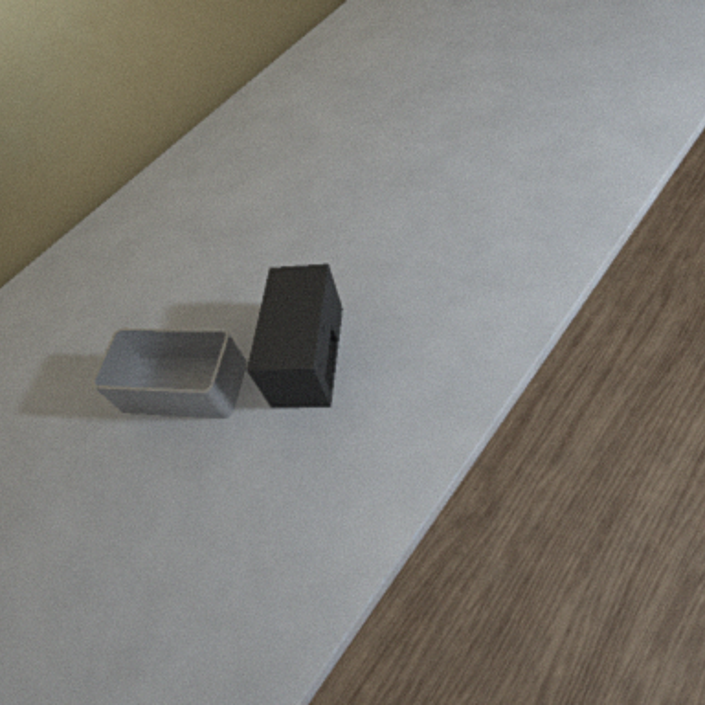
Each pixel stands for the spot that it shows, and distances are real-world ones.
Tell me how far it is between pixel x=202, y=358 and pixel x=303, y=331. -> About 17 centimetres.
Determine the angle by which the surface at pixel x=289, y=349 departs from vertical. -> About 90 degrees.
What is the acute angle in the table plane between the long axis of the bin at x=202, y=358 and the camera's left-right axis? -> About 8 degrees.
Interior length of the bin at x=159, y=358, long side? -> About 14 centimetres.
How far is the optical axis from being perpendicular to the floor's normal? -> About 55 degrees.
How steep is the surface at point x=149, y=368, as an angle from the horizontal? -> About 1 degree.
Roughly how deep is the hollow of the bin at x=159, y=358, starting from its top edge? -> About 6 centimetres.
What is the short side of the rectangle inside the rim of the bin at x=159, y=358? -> About 8 centimetres.
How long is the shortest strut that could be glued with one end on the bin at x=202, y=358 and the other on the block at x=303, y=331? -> About 4 centimetres.
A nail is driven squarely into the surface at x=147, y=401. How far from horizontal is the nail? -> About 0 degrees.
